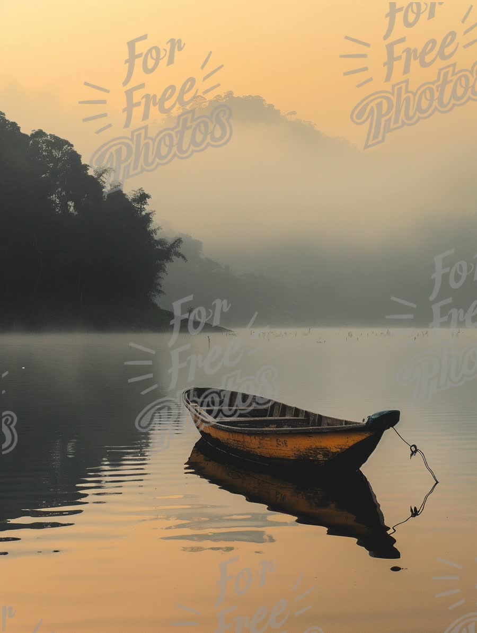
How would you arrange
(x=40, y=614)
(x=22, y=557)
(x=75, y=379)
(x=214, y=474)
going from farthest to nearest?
(x=75, y=379) > (x=214, y=474) > (x=22, y=557) > (x=40, y=614)

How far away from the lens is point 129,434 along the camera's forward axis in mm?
25234

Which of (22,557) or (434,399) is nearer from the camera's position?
(22,557)

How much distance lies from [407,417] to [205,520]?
723 inches

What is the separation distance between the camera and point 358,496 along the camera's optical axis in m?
16.7

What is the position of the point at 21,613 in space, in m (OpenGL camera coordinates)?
(-2.82, -3.86, -10.02)

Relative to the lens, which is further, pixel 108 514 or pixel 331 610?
pixel 108 514

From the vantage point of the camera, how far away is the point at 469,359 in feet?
240

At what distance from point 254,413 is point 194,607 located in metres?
14.6

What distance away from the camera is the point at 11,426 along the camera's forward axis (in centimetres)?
2650

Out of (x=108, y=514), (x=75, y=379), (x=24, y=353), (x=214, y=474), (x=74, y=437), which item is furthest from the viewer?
(x=24, y=353)

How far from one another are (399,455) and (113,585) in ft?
43.6

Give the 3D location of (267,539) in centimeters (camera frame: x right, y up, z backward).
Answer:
(50, -383, -1320)

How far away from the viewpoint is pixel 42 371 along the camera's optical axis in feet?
164

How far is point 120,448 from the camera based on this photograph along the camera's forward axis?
22.6 metres

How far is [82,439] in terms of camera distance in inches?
956

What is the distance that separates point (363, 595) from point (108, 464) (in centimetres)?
1068

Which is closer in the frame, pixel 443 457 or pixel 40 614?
pixel 40 614

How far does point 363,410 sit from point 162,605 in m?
23.7

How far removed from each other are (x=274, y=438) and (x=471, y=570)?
24.6 ft

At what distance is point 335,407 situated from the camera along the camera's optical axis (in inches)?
1347

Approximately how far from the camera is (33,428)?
26.0 m

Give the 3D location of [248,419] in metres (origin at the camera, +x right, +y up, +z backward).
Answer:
(0.29, -2.89, -21.50)
